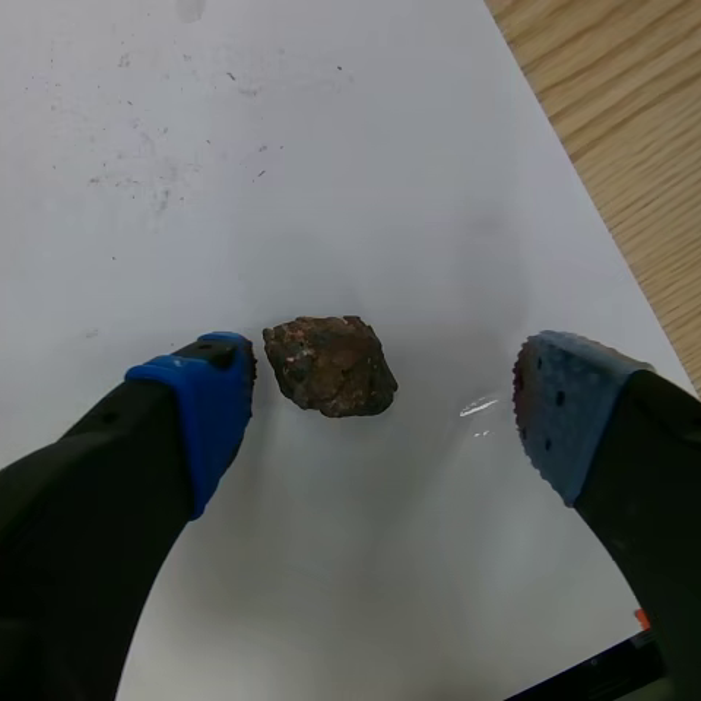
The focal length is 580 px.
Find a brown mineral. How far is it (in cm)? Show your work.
Location: (332, 365)
Edges: (273, 369), (387, 365)
Size in the image = sqrt((387 - 273)^2 + (369 - 365)^2) = 114 px
Actual size: about 2.2 cm
Distance from the camera = focal length * actual size / size in the image = 580 * 2.2 / 114 = 11.2 cm
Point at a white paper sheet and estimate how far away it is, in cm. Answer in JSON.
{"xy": [304, 133], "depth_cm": 10.6}
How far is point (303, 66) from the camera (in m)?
0.10
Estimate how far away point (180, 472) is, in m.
0.11
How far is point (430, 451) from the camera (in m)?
0.13
